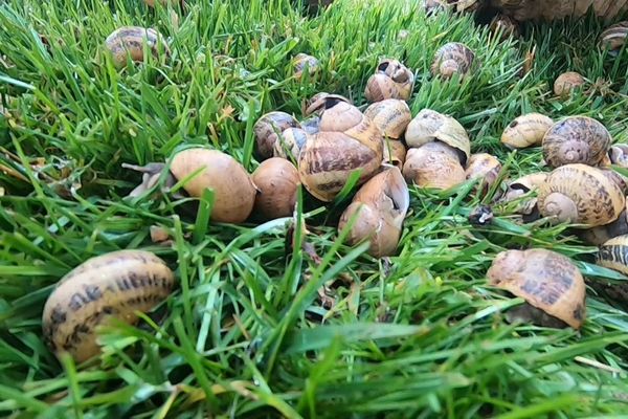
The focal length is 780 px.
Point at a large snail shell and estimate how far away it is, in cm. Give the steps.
Pixel: (542, 282)
Edge pixels: (495, 257), (585, 306)
Apparent size = sqrt((585 - 495)^2 + (306 - 257)^2) = 102 px
Physical size: about 3.1 cm
Distance from the camera = focal length * physical size / apparent size = 780 * 3.1 / 102 = 23.7 cm
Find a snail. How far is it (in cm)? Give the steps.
Pixel: (207, 178)
Edge pixels: (122, 164), (254, 197)
Apparent size = sqrt((254 - 122)^2 + (197 - 164)^2) = 136 px
Physical size: about 4.2 cm
Distance from the camera = focal length * physical size / apparent size = 780 * 4.2 / 136 = 24.1 cm
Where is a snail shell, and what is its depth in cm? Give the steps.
Pixel: (103, 299)
Edge pixels: (44, 336), (161, 260)
Apparent size = sqrt((161 - 44)^2 + (336 - 260)^2) = 140 px
Physical size: about 3.6 cm
Distance from the camera = focal length * physical size / apparent size = 780 * 3.6 / 140 = 20.1 cm
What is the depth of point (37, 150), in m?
0.256
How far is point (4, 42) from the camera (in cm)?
30.7
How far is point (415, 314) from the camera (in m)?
0.224
